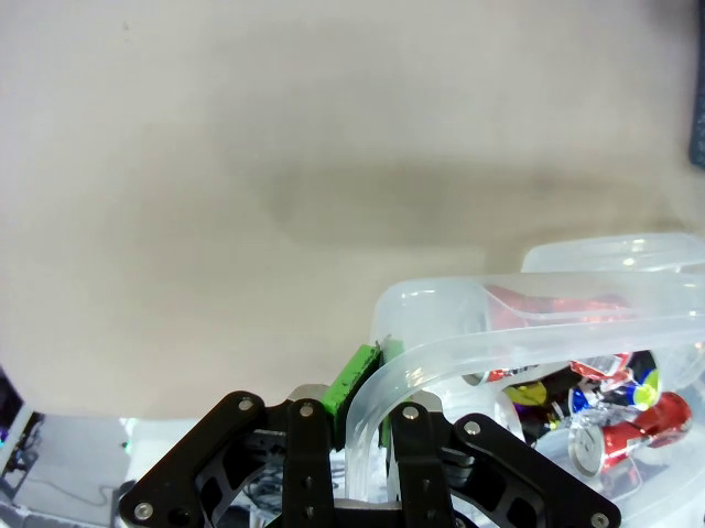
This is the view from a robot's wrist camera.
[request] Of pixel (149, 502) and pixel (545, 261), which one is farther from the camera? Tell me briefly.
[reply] The farther one is pixel (545, 261).
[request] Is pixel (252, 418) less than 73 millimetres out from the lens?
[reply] nope
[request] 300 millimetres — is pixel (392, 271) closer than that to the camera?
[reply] nope
